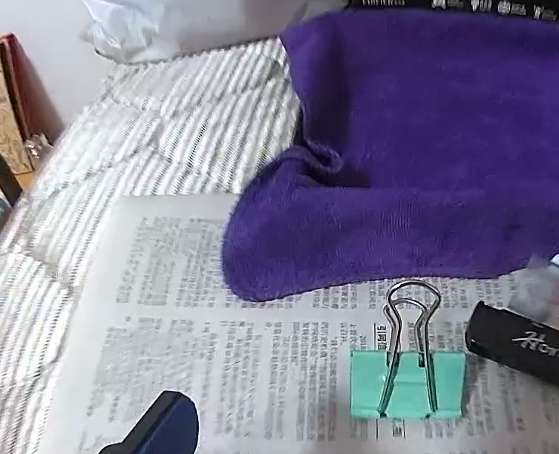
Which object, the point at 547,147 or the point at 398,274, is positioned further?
the point at 547,147

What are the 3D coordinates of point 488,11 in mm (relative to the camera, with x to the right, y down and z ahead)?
(187, -213, 369)

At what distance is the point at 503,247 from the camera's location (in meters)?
0.179

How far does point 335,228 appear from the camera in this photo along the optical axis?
7.39 inches

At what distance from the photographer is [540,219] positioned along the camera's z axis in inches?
6.71

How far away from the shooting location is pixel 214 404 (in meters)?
0.172

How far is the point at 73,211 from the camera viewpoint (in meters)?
0.272

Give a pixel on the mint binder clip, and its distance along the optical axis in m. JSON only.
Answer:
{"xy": [407, 381], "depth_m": 0.151}

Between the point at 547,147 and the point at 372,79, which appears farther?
the point at 372,79

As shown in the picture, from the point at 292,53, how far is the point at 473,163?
14.6 cm

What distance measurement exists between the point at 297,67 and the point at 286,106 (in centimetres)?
3.6

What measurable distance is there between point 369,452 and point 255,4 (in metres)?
0.332

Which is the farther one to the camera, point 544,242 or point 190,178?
point 190,178

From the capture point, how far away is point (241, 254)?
19.7 cm

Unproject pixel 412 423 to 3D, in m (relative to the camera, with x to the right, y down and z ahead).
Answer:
(0.047, 0.073, 0.152)

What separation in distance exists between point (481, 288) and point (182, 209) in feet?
0.520

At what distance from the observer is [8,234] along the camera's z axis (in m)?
0.273

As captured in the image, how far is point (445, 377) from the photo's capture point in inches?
5.84
